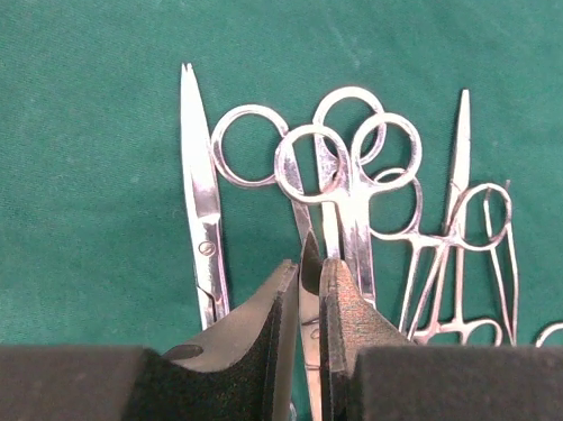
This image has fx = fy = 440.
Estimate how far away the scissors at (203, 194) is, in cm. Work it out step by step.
Actual span ≈ 1.1 cm
Opposite edges: (186, 197), (218, 193)
Span in the image = sqrt((218 - 186)^2 + (197 - 193)^2) = 32 px
Distance = focal length * actual span / span in the image = 440 * 1.1 / 32 = 15.1 cm
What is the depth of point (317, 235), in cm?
16.6
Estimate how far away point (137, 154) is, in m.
0.142
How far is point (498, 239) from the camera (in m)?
0.185
